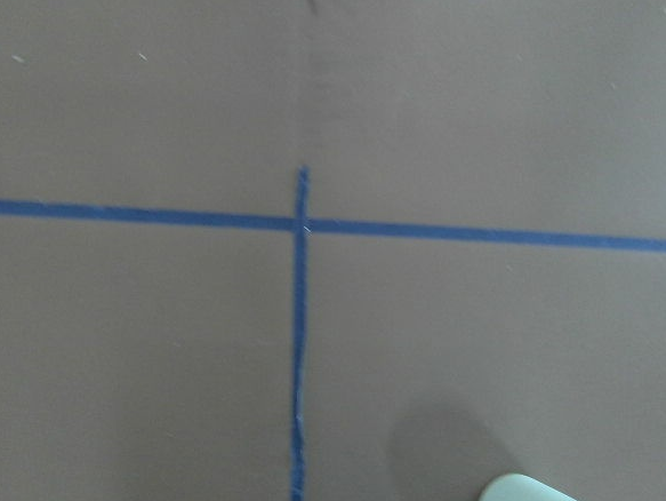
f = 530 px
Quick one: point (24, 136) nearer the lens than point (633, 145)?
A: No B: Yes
B

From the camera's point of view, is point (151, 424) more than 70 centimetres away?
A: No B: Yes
A

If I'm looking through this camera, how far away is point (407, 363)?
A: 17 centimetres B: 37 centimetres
B

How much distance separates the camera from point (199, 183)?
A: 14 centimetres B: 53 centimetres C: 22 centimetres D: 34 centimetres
D

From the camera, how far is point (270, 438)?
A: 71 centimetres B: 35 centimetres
B

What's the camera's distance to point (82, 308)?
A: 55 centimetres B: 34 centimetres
B

